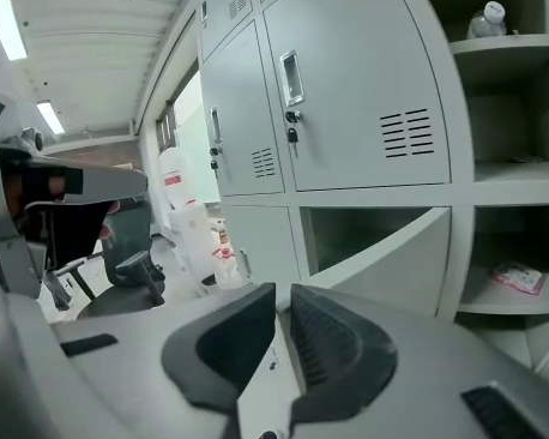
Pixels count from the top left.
Which of these is closer to the viewer: the spot at pixel (193,193) or the spot at pixel (267,132)?
a: the spot at pixel (267,132)
b: the spot at pixel (193,193)
a

Does the spot at pixel (194,145) appear closer to the camera than the spot at pixel (321,193) in this picture?
a: No
b: Yes
a

In this picture, how far from the camera is the spot at pixel (183,82)?
a: 1.37 meters
b: 2.02 meters
b

Which is farther from the spot the photo was taken from, the spot at pixel (133,91) or the spot at pixel (444,278)?
a: the spot at pixel (133,91)
b: the spot at pixel (444,278)
a

Calculate the distance from the spot at pixel (133,91) to the spot at pixel (444,278).
a: 6.37 meters
b: 4.11 meters
b

Give the 3D distance separating the spot at pixel (193,193) and the spot at pixel (267,132).
a: 2.70 meters
b: 0.68 meters
c: 1.36 meters
d: 5.37 meters
c

